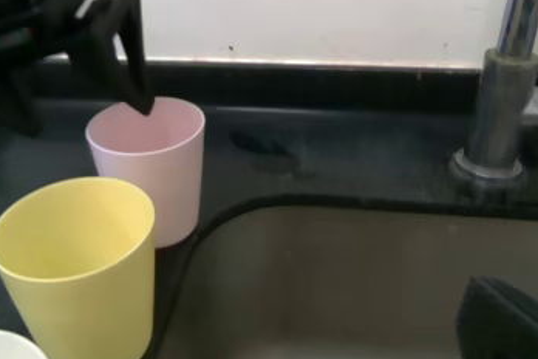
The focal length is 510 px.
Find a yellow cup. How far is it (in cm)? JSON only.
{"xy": [70, 237], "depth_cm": 27.5}
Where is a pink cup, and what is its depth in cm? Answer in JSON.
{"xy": [143, 136], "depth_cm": 36.1}
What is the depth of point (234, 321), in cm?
29.7
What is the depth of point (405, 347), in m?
0.28
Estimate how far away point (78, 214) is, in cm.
27.5
